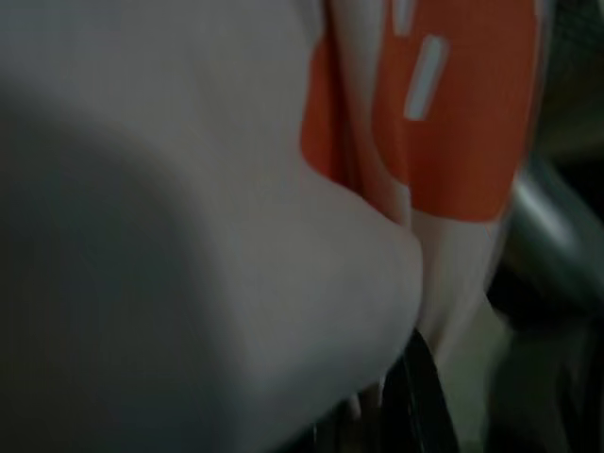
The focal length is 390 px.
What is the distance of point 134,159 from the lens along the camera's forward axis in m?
0.090

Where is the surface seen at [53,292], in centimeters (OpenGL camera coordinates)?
(-5.6, -1.5, -8.6)

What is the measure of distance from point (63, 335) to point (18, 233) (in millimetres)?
25

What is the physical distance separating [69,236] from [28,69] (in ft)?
0.125

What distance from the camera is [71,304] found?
0.085 m

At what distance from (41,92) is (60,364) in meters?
0.061

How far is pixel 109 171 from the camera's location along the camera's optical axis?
9.0cm

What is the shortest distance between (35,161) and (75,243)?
0.021 meters

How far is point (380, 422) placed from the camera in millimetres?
77

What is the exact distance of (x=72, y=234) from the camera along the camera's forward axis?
0.287 feet

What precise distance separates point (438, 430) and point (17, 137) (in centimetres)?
10.2

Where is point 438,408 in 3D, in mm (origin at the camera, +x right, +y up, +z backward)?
(24, -33, -69)

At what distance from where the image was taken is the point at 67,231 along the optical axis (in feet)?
0.287

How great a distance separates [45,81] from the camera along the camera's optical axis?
8.7 cm

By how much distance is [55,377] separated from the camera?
8.2cm

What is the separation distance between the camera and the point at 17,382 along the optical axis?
8.2cm

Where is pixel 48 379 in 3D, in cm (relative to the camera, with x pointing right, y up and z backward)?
(-5.5, -3.3, -8.2)

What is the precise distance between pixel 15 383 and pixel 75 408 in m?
0.014
